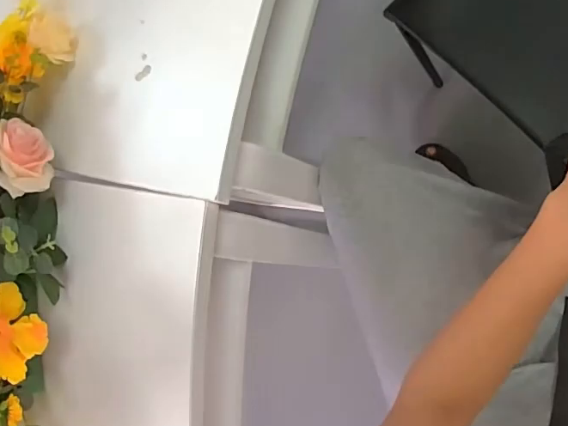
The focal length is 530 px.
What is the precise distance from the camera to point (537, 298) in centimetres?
32.7

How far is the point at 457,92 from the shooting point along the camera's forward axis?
1112mm

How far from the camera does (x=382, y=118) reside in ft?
3.783

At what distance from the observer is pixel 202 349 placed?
1.669ft

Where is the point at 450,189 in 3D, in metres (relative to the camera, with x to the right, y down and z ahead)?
(0.242, -0.034, 0.745)

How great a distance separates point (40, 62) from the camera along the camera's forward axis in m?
0.548

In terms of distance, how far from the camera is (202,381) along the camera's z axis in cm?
50.7

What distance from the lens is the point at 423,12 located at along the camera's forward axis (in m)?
0.744

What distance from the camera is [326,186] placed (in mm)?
692

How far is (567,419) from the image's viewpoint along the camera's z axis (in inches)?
17.34
